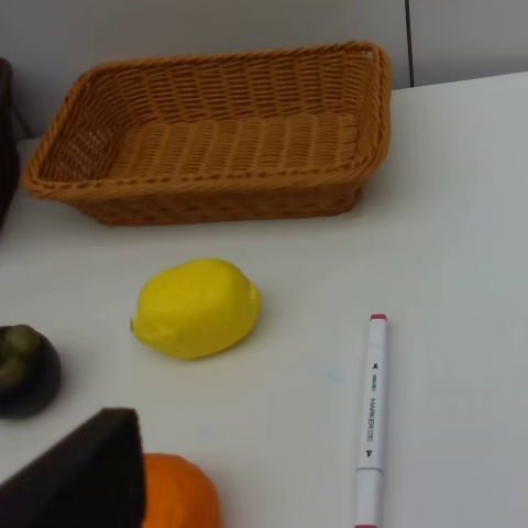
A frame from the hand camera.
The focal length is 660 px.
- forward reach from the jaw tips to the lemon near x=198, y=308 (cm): 29
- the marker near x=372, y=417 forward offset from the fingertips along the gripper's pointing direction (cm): 25
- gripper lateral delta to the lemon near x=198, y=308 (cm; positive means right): -10
